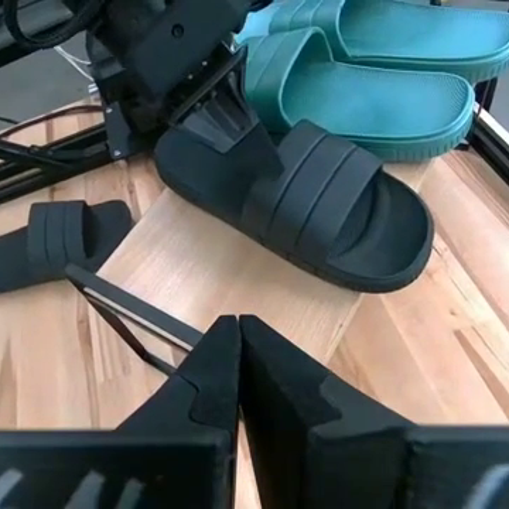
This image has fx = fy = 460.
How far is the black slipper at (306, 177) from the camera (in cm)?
32.2
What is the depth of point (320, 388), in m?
0.070
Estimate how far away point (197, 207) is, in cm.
37.2
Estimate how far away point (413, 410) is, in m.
0.402
